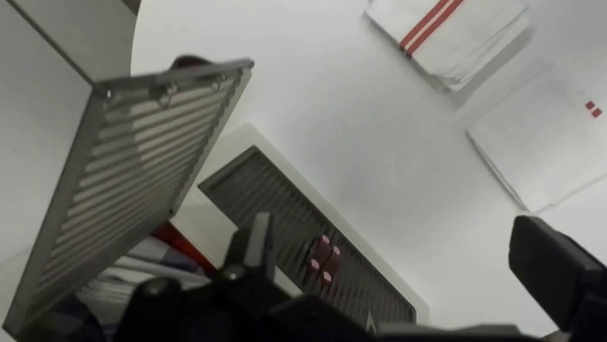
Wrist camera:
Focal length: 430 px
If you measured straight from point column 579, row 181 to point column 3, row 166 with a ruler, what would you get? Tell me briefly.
Around 99.6 centimetres, point to point.
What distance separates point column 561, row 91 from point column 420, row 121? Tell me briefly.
About 19.8 centimetres, straight-line.
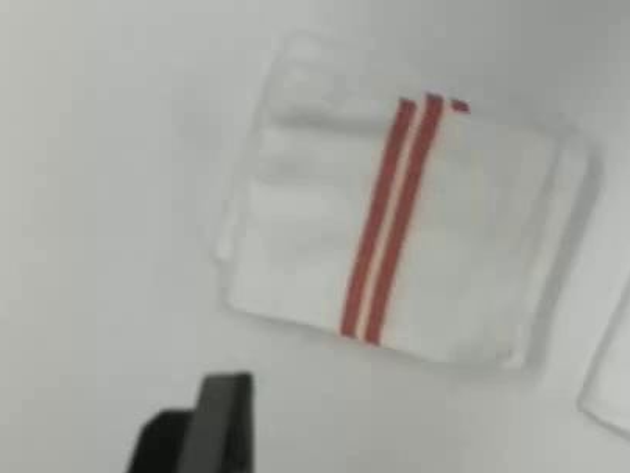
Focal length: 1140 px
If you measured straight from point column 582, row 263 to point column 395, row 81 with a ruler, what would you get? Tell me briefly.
Around 16.0 centimetres, point to point.
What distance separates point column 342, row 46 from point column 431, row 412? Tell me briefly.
About 23.6 centimetres, straight-line.
